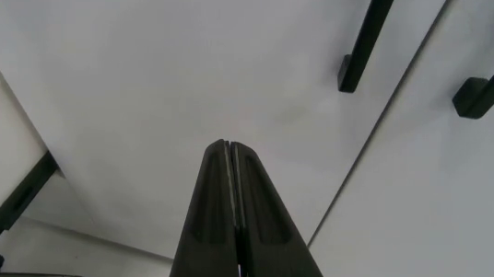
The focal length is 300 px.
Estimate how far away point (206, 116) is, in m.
0.304
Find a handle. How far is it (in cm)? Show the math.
Position in the image: (477, 96)
Opposite edges: (469, 78), (493, 103)
Size in the image = sqrt((493 - 469)^2 + (103 - 78)^2) = 35 px
True size ≈ 2.2 cm
Distance = focal length * true size / size in the image = 300 * 2.2 / 35 = 18.9 cm
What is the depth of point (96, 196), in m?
0.535
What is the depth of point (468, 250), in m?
0.346
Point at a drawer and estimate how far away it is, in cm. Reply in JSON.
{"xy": [405, 248], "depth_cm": 37.8}
